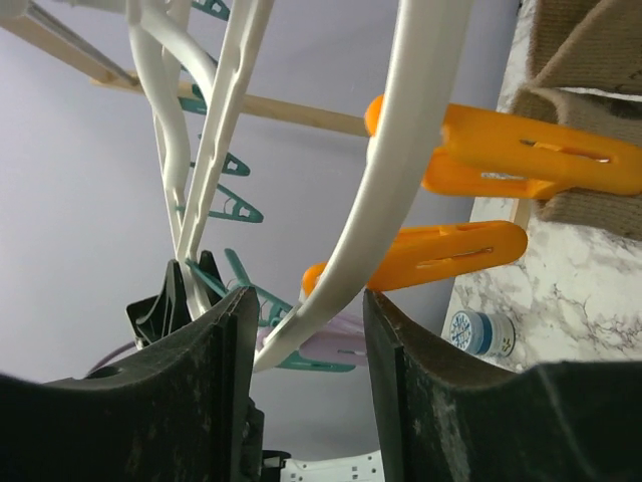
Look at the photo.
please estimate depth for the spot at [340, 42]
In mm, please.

Maybe 689 millimetres.

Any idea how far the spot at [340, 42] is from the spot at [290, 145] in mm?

Roughly 199 millimetres.

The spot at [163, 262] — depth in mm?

Roughly 731 millimetres.

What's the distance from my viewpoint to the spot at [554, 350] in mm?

Looks like 496 millimetres.

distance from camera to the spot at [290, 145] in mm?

Its depth is about 711 millimetres.

